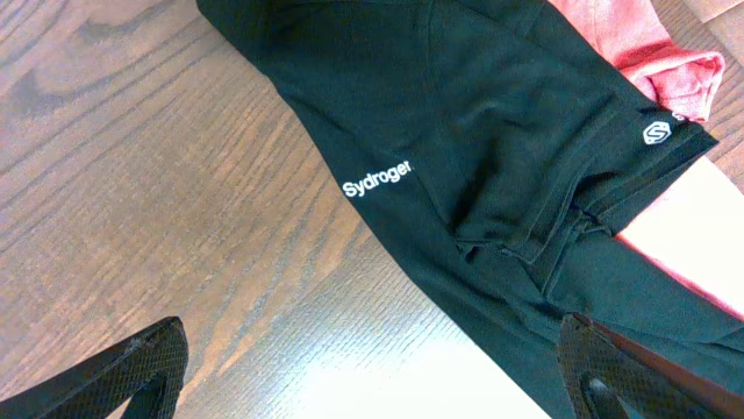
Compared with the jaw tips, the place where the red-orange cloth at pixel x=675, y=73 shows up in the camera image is higher.
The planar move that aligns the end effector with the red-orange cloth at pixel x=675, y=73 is 24 centimetres to the right and 5 centimetres up.
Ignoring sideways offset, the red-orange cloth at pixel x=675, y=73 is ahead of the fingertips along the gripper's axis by 24 centimetres.
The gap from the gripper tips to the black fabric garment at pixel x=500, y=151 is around 23 centimetres.
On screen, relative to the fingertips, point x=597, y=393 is lower.
